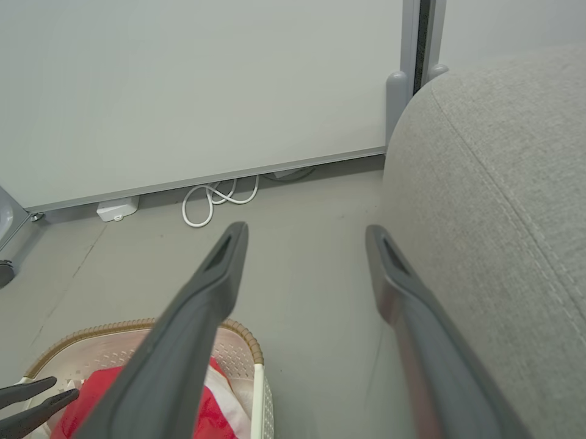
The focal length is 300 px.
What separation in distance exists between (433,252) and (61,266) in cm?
81.5

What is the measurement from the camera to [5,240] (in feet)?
2.353

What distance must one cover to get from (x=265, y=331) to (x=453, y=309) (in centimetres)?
37.1

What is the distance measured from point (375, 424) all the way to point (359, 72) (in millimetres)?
581

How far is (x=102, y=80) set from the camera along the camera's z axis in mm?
556

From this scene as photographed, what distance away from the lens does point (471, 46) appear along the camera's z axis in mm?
525

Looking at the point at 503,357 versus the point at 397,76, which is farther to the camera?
the point at 397,76

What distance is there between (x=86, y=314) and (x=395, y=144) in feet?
2.117

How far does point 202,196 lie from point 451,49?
25.57 inches

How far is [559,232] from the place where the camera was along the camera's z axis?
0.140 meters

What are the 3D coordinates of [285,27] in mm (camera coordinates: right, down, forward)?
(-12, -329, 503)

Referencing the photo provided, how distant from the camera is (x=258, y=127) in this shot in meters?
0.635

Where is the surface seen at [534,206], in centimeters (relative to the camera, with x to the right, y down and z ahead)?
(13.4, -0.7, 15.5)

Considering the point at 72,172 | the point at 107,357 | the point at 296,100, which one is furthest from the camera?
the point at 72,172

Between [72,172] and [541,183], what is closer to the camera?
[541,183]

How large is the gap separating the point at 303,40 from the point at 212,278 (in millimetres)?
549

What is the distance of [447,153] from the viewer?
0.751ft

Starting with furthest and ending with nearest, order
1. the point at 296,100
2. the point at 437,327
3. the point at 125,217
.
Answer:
the point at 125,217, the point at 296,100, the point at 437,327

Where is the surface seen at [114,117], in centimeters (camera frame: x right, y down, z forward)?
(-36.1, -20.6, 61.0)

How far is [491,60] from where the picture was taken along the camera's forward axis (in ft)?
0.939

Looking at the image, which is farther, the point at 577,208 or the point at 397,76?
the point at 397,76

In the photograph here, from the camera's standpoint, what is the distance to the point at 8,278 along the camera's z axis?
2.296ft

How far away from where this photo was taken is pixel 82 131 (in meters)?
0.628
